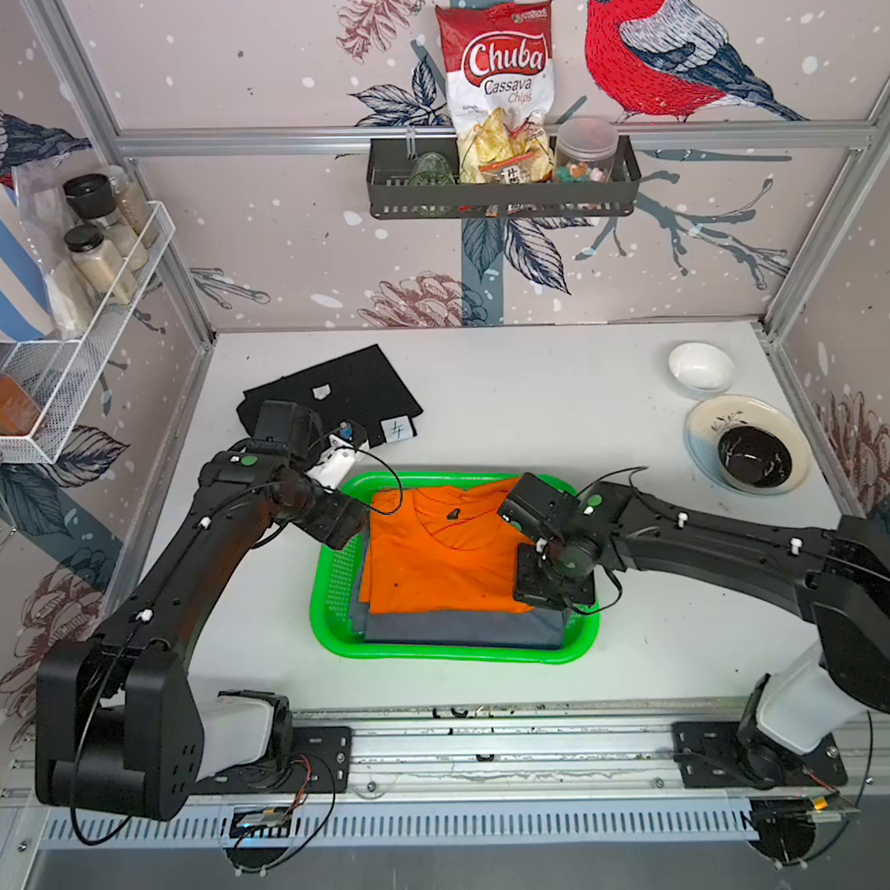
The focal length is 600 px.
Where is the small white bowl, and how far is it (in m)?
(697, 366), 1.127 m
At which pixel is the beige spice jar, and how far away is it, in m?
(107, 273), 0.784 m
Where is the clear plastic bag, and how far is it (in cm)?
(45, 215), 71.7 cm
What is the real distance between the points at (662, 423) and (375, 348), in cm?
56.7
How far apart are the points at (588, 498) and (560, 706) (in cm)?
36.6
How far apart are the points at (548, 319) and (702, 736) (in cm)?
77.9
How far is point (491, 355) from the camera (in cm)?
119.1
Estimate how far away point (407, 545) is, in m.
0.885
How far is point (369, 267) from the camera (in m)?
1.183
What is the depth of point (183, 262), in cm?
113.7
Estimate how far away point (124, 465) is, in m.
1.010
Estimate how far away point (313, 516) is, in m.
0.731
